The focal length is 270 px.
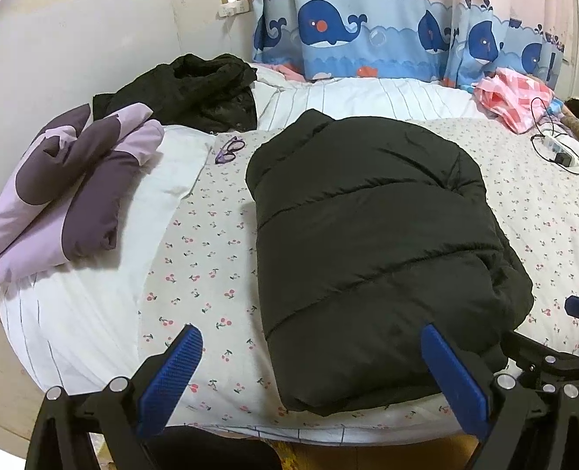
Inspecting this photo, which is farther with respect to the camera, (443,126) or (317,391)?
(443,126)

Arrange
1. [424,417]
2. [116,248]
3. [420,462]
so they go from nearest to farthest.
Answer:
[424,417], [116,248], [420,462]

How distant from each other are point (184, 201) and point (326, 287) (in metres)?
0.391

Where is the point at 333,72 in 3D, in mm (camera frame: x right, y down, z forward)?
(176, -710, 994)

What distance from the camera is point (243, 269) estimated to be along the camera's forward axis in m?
0.366

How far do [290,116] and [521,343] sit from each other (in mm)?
846

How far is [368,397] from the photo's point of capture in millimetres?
179

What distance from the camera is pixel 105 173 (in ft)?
1.036

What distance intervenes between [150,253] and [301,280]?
0.886 ft

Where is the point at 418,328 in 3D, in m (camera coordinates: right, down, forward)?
(0.082, 0.059, 0.149)

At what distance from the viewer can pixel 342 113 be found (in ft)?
2.583

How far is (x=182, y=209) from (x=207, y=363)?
0.960ft

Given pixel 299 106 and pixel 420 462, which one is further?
pixel 299 106

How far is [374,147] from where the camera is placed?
27.6cm

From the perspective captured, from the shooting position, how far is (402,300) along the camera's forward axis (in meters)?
0.161

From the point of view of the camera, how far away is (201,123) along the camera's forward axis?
28.94 inches

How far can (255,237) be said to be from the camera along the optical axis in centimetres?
42.0

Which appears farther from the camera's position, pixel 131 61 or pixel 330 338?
pixel 131 61

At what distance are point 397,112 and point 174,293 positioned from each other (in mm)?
826

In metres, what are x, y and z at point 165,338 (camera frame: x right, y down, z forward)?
(-0.154, 0.122, 0.284)

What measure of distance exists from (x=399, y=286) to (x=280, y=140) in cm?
27.3

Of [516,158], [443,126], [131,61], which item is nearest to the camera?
[516,158]

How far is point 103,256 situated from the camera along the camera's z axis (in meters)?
0.306
